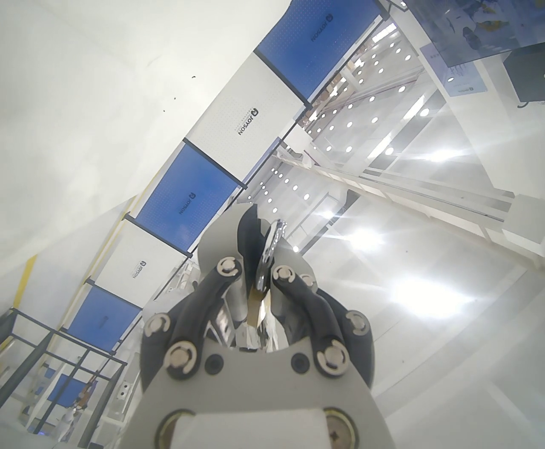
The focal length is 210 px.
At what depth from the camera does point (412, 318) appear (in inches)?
222.71

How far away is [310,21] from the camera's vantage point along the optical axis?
7.780ft

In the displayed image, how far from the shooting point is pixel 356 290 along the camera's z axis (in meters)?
6.55

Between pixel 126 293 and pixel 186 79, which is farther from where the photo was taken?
pixel 126 293

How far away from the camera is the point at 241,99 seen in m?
2.67

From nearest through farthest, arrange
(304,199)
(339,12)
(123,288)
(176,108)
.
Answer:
1. (176,108)
2. (339,12)
3. (123,288)
4. (304,199)

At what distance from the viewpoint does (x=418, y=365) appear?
204.79 inches

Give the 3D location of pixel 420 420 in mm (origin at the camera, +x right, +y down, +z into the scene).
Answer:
(3955, 5008, 4626)

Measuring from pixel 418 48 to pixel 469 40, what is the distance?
54.48 inches

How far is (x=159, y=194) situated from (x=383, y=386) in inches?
305.55

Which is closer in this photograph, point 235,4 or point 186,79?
point 235,4

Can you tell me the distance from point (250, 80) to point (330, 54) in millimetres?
1091

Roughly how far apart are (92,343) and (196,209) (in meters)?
3.85

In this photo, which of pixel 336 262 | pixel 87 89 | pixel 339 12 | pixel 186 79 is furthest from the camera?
pixel 336 262

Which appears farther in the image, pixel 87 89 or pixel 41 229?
pixel 41 229

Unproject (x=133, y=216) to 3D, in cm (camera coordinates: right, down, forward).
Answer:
(-206.2, -12.2, 313.1)

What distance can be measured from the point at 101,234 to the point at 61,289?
922 millimetres

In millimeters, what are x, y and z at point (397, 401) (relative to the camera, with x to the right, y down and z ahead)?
(3693, 4938, 5247)

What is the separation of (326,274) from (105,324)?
6526 mm

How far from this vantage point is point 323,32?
2.43 meters

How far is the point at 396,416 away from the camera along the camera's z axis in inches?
200.33

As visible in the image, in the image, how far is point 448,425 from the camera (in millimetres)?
4195

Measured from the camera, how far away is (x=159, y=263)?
3.49m
